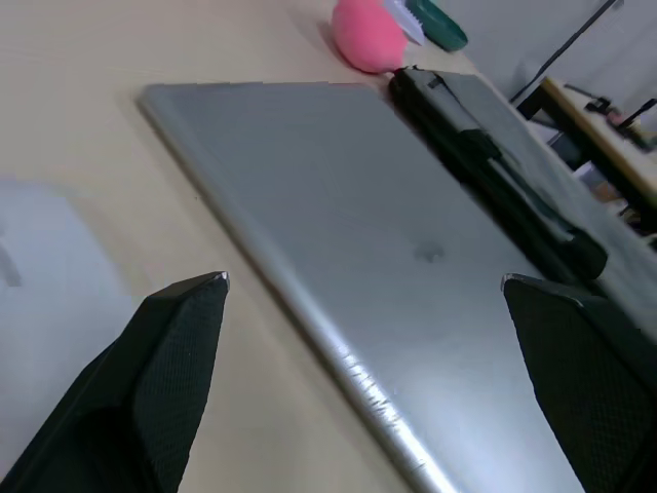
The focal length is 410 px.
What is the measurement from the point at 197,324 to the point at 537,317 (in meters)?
0.071

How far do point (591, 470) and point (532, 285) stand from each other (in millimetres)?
36

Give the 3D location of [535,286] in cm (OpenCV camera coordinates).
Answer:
(4.5, 0.9, 8.8)

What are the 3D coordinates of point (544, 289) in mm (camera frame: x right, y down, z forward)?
(45, 9, 84)

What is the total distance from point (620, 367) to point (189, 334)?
0.239ft

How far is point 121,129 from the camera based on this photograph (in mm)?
213

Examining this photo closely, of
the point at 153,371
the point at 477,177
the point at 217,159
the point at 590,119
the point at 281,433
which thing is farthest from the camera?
the point at 590,119

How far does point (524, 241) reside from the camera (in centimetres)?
35.5

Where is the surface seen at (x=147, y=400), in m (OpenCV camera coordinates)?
(-0.027, 0.023, 0.061)

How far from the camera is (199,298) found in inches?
3.26

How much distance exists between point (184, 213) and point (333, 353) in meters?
0.097

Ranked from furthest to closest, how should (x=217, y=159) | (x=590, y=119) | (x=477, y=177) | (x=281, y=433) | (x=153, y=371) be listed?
(x=590, y=119) > (x=477, y=177) > (x=217, y=159) > (x=281, y=433) > (x=153, y=371)

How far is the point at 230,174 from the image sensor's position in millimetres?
209

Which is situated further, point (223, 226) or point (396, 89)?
point (396, 89)

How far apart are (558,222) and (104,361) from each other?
0.398 metres

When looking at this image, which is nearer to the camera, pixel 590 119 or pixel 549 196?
pixel 549 196

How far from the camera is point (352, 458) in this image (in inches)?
6.12

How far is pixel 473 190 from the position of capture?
38.4 centimetres

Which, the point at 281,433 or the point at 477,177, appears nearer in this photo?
the point at 281,433

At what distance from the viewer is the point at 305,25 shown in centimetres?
46.4

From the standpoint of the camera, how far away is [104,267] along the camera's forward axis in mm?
153

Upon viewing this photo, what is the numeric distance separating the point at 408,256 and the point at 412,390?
85mm

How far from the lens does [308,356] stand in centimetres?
17.5
